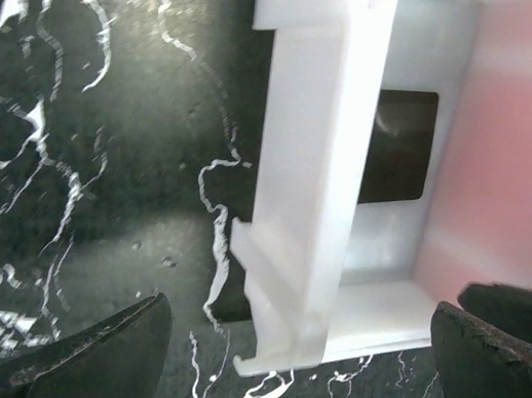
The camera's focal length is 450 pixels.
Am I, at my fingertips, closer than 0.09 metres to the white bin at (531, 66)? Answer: No
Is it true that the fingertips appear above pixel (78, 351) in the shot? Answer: Yes
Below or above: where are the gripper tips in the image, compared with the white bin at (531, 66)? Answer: Below
